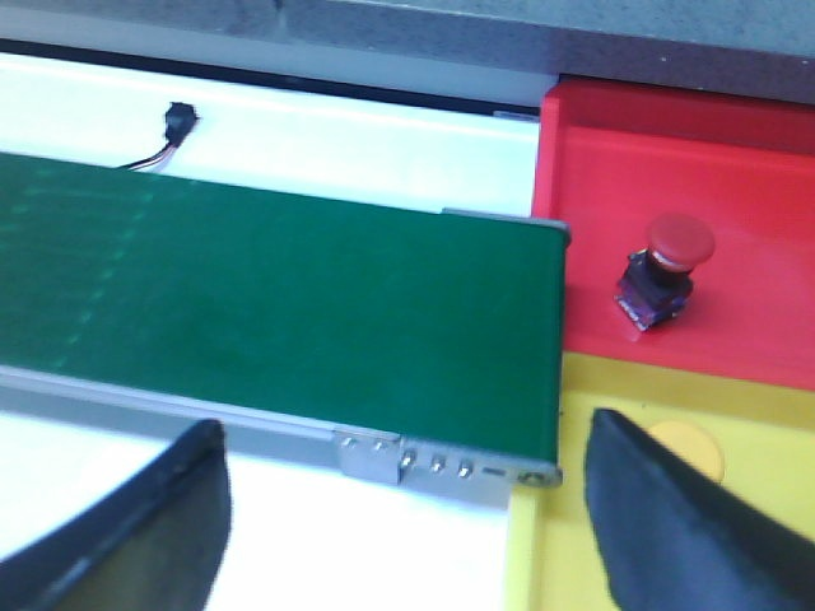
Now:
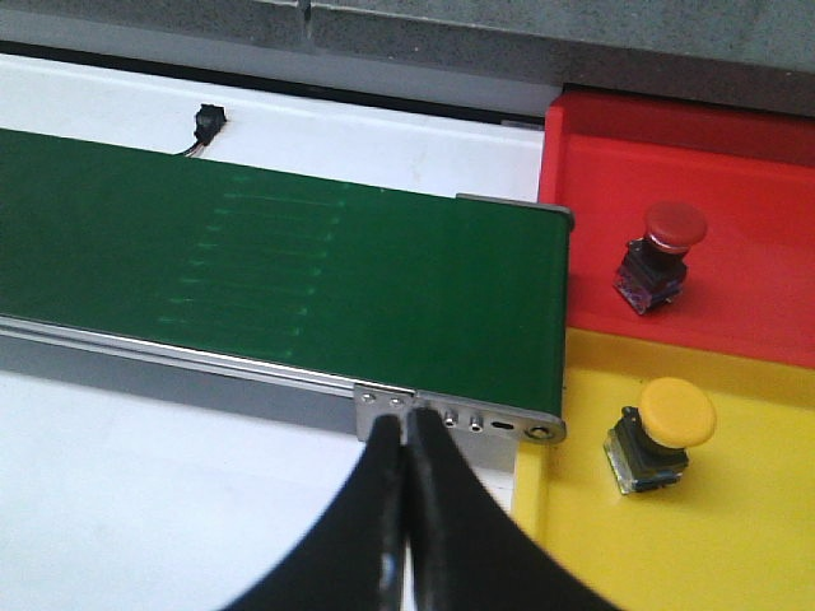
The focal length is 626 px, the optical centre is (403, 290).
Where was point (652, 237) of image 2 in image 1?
[655, 254]
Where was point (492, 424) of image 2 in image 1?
[482, 470]
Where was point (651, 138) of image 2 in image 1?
[653, 129]
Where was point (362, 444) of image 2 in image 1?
[347, 480]
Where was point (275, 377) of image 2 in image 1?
[248, 424]
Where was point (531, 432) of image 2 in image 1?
[525, 477]
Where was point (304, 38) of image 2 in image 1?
[277, 28]
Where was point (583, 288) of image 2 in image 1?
[581, 300]
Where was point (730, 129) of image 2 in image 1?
[738, 119]
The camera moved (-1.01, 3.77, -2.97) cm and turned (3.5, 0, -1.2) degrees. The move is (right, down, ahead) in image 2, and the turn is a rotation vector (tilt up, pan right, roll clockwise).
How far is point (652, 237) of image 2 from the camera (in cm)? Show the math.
Match in image 1: (655, 254)
Lens distortion: small
With the camera's turn undone = (655, 254) rotated by (-3.5, 0, 1.2) degrees = (655, 298)
Parallax in y = 298 - 237 = 61 px
Pixels from centre = 298 - 290 = 8 px
Depth = (focal length * move down - pixels from centre * move ahead) / parallax = (626 * 3.77 - 8 * (-2.97)) / 61 = (2360.02 - (-23.76)) / 61 = 2383.78 / 61 = 39.1 cm
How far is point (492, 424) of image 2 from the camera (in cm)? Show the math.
Match in image 1: (482, 470)
Lens distortion: small
With the camera's turn undone = (482, 470) rotated by (-3.5, 0, 1.2) degrees = (479, 514)
Parallax in y = 514 - 424 = 90 px
Pixels from centre = 514 - 290 = 224 px
Depth = (focal length * move down - pixels from centre * move ahead) / parallax = (626 * 3.77 - 224 * (-2.97)) / 90 = (2360.02 - (-665.28)) / 90 = 3025.3 / 90 = 33.6 cm
